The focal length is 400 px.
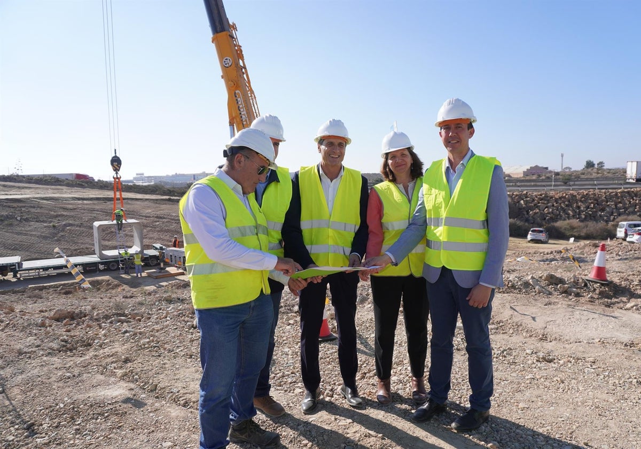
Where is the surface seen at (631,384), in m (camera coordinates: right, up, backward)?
(2.90, -1.49, -3.75)

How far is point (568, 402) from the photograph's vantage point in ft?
11.3

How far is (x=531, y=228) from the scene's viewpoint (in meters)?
24.2

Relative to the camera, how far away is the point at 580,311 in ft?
19.0

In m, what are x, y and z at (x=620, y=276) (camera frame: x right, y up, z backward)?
(5.73, -0.99, -7.69)

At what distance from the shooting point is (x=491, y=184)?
9.93 feet

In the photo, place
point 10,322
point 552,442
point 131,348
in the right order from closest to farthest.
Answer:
point 552,442 < point 131,348 < point 10,322

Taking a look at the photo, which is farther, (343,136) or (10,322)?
(10,322)

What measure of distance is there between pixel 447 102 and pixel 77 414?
405cm

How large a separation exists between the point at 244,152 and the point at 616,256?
1128 centimetres

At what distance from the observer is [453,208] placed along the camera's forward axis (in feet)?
10.1

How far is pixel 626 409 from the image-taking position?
3322mm

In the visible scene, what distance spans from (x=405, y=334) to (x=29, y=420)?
403 centimetres

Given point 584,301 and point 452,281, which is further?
point 584,301

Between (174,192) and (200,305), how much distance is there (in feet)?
157

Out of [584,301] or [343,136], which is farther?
[584,301]

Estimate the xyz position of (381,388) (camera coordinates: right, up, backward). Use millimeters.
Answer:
(547, -1465, -3600)

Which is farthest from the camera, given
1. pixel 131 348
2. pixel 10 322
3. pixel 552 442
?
pixel 10 322

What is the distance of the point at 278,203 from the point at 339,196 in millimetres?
545

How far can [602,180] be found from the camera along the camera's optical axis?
3925cm

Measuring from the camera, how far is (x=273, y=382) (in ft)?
13.3

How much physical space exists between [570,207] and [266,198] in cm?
2955

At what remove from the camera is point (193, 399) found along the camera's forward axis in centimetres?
371
